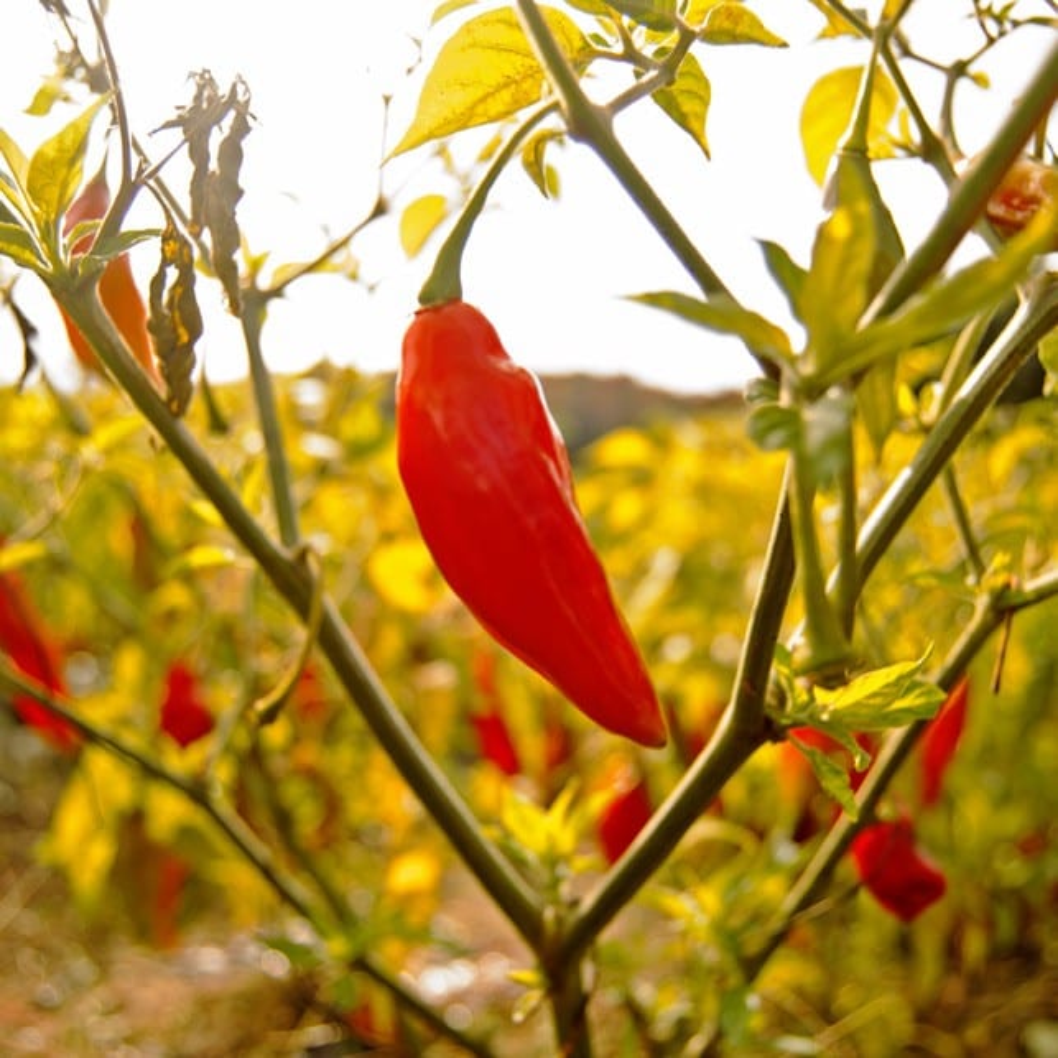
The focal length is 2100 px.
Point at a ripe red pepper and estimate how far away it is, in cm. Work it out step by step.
Location: (512, 515)
Endpoints: (417, 315), (634, 739)
Apparent size = √((634 − 417)² + (739 − 315)²) = 476 px
Actual size ≈ 10.7 cm
Depth = focal length × actual size ÷ apparent size = 2100 × 10.7 ÷ 476 = 47.2 cm
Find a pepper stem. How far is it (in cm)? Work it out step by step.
Location: (469, 214)
Endpoints: (425, 306), (548, 99)
Apparent size = √((548 − 425)² + (306 − 99)²) = 241 px
Actual size ≈ 5.6 cm
Depth = focal length × actual size ÷ apparent size = 2100 × 5.6 ÷ 241 = 48.8 cm
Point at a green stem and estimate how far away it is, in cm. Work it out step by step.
Location: (328, 632)
Endpoints: (56, 282), (535, 938)
Apparent size = √((535 − 56)² + (938 − 282)²) = 812 px
Actual size ≈ 20.8 cm
Depth = focal length × actual size ÷ apparent size = 2100 × 20.8 ÷ 812 = 53.8 cm
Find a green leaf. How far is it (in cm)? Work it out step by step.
Location: (484, 74)
Endpoints: (390, 152), (568, 17)
Apparent size = √((568 − 390)² + (152 − 17)²) = 223 px
Actual size ≈ 4.9 cm
Depth = focal length × actual size ÷ apparent size = 2100 × 4.9 ÷ 223 = 46.1 cm
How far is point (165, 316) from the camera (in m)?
0.491
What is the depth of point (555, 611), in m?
0.472
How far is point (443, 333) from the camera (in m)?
0.483
